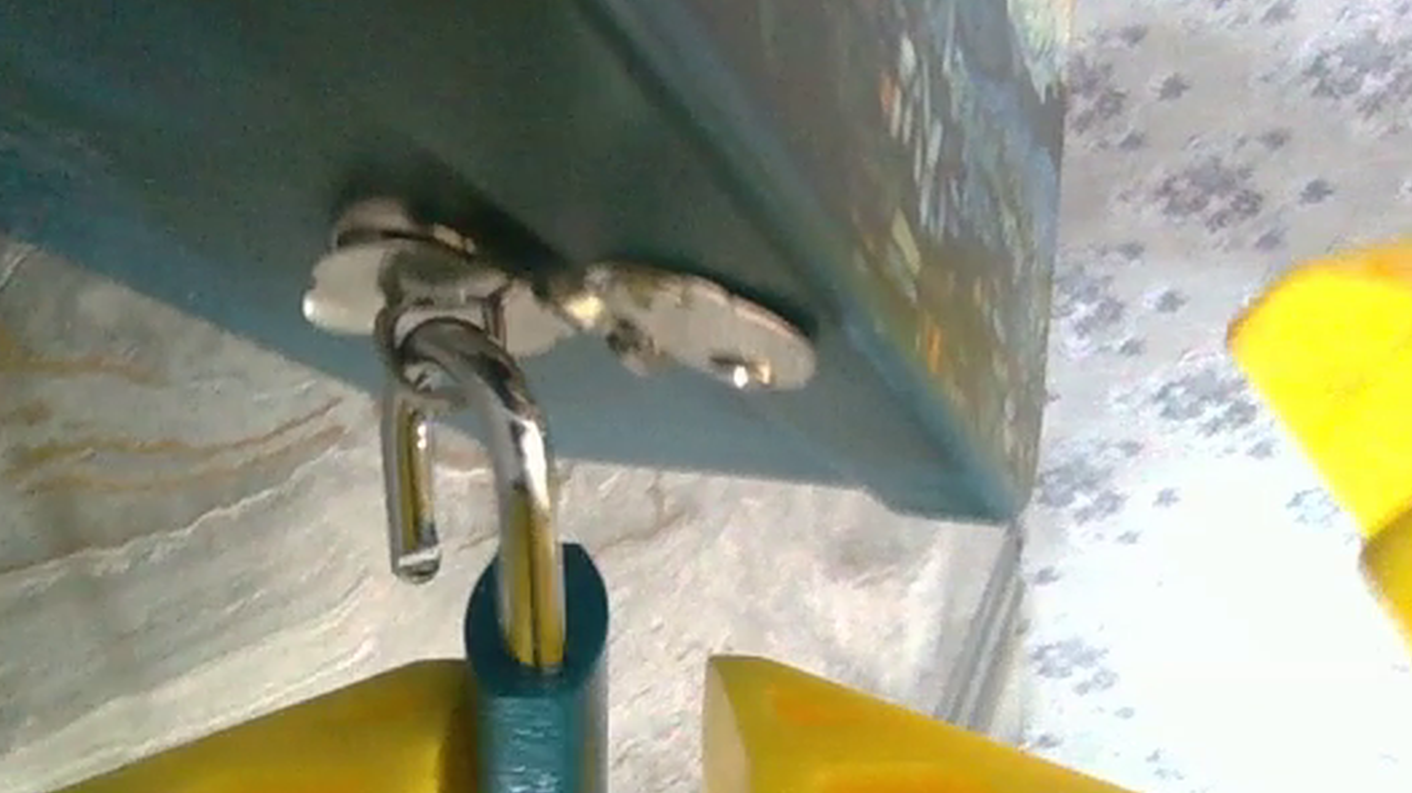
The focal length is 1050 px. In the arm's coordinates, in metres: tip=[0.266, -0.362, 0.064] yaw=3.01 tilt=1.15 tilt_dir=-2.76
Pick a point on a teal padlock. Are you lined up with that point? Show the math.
Teal padlock: at (534, 762)
Where the gripper would land if lowered straight down: (203, 635)
Offset right in the image ≈ -0.022 m, ignoring height (the point only appears right of the landing spot because of the viewpoint)
Offset up in the image ≈ 0.005 m, ignoring height (the point only appears below the landing spot because of the viewpoint)
Image right, in the arm's axes = (cos(yaw), sin(yaw)) = (cos(3.01), sin(3.01)) = (-0.991, 0.131)
Image up, in the arm's axes = (-sin(yaw), cos(yaw)) = (-0.131, -0.991)
Move = offset right × image right + offset up × image up = -0.022 × (-0.991, 0.131) + 0.005 × (-0.131, -0.991) = (0.021, -0.008) m
Target = tip + move = (0.266, -0.362) + (0.021, -0.008) = (0.287, -0.370) m
Distance to move = √(0.021² + (-0.008)²) = 0.022 m
Lined up (within 0.02 m)? 0.022 ≥ 0.02, so no
